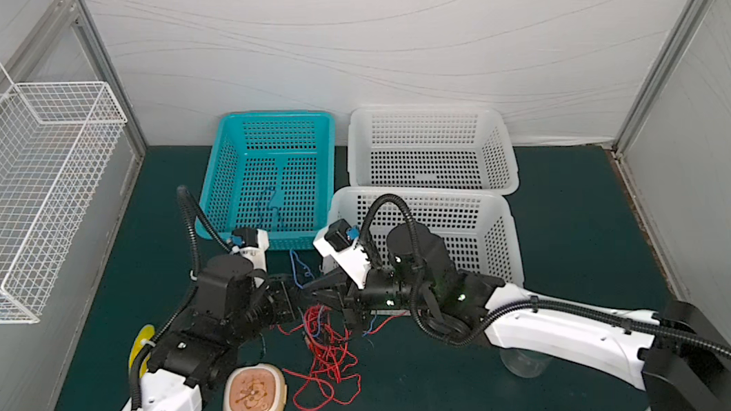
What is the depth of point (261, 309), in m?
0.69
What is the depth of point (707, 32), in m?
0.98
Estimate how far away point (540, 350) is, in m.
0.58
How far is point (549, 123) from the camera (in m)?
1.18
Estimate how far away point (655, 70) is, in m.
1.10
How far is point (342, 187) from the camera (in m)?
1.00
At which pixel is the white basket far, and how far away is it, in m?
(461, 149), 1.233 m
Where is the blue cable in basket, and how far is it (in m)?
(285, 201), 1.134 m
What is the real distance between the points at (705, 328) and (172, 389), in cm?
53.3
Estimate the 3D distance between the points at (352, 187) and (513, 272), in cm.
35.7
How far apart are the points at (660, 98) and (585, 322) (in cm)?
82.2
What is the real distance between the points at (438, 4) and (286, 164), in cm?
50.1
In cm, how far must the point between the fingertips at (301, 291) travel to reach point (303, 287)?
1.3
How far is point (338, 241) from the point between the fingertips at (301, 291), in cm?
13.2
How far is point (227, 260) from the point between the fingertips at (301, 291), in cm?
14.3
